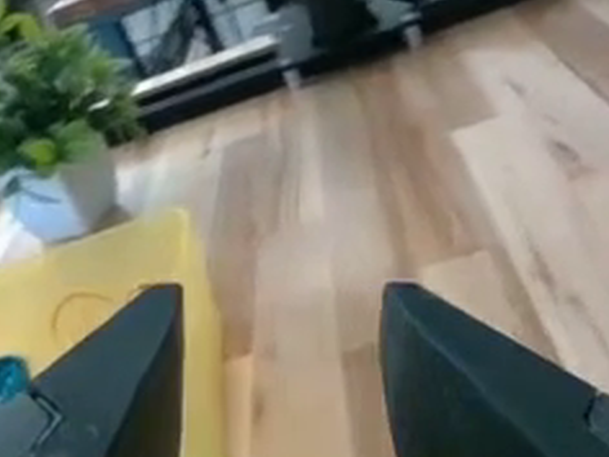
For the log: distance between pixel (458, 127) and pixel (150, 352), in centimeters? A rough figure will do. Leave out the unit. 49
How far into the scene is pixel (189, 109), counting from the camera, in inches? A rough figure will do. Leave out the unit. 30
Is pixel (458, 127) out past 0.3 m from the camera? Yes
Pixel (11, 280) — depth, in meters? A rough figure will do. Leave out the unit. 0.44
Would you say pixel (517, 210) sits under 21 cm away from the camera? No
